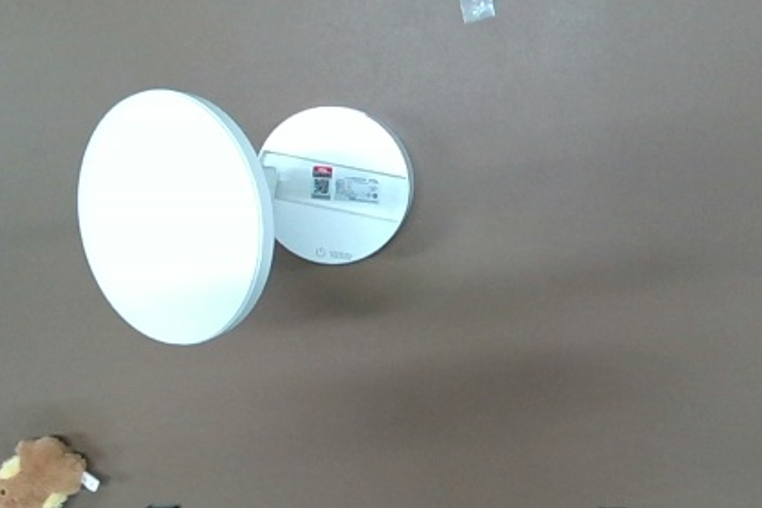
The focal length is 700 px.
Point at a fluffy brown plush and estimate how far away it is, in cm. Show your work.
Position in the image: (29, 487)
Endpoints: (10, 457), (62, 505)
Apparent size = sqrt((62 - 10)^2 + (505 - 457)^2) = 71 px
True size: about 5.9 cm
Distance = focal length * true size / apparent size = 700 * 5.9 / 71 = 58.2 cm
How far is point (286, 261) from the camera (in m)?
0.568
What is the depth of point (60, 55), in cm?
54.8
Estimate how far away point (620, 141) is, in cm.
53.6
